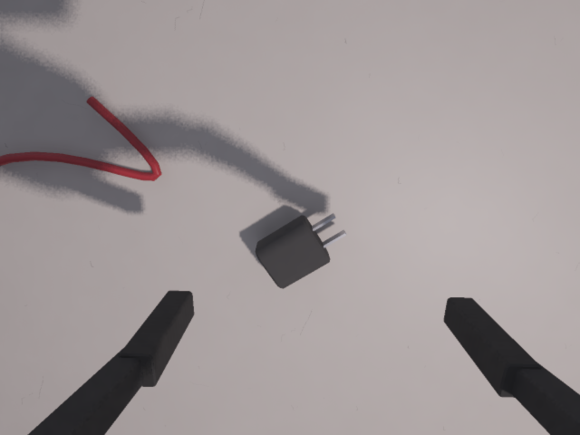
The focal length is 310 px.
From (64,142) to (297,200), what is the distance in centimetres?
14.3

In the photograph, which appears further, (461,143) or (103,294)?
(103,294)

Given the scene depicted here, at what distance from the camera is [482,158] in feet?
0.621

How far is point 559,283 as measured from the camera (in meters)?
0.213

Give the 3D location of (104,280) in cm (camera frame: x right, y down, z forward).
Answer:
(-12.5, 4.3, 21.1)

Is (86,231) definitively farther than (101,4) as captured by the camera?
Yes

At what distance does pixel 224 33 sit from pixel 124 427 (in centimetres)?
29.3

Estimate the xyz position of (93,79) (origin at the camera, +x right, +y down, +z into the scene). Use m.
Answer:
(-0.111, -0.078, 0.175)

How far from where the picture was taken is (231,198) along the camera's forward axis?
0.641 feet

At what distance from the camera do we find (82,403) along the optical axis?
0.248 ft

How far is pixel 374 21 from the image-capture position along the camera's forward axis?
0.168 meters

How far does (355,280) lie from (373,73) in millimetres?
129

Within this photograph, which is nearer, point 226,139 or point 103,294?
point 226,139

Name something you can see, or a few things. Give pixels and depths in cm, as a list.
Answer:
- plug [294, 250]: 18.0 cm

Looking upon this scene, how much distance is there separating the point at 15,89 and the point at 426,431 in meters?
0.368

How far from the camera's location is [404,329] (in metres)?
0.223

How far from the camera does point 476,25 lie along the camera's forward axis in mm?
169

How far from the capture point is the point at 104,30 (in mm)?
169
